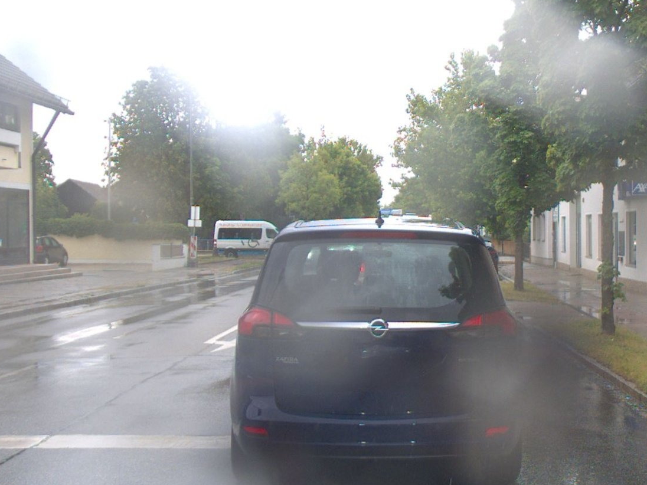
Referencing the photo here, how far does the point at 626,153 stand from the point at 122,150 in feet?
144

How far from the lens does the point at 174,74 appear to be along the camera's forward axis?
56.3 meters

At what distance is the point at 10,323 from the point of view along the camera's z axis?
1896cm

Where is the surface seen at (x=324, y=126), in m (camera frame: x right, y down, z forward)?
(0.16, -9.22, 80.02)

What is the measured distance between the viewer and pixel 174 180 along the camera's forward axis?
184 ft

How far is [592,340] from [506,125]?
42.0 feet

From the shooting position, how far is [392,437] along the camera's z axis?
17.1ft

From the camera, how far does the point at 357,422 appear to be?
522 centimetres

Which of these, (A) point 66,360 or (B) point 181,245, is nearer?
(A) point 66,360

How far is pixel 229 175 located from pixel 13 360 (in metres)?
44.1

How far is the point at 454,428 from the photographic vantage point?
520cm

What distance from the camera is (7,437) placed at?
7.64m

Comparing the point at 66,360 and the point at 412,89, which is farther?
the point at 412,89

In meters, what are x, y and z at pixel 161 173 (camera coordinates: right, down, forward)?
(-8.88, -3.62, 53.86)

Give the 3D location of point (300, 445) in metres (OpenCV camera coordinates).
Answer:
(-0.12, 1.05, 5.23)

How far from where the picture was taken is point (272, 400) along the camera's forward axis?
530cm

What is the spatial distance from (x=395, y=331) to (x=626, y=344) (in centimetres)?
869

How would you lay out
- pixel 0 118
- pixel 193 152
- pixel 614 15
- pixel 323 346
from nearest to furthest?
pixel 323 346 → pixel 614 15 → pixel 0 118 → pixel 193 152

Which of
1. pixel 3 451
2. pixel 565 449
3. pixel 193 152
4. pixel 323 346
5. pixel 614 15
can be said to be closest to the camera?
pixel 565 449

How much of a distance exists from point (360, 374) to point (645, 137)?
31.8 feet

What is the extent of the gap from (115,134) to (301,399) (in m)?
51.9

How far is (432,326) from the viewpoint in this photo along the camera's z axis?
5.26 metres

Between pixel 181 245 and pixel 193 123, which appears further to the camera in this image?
pixel 193 123
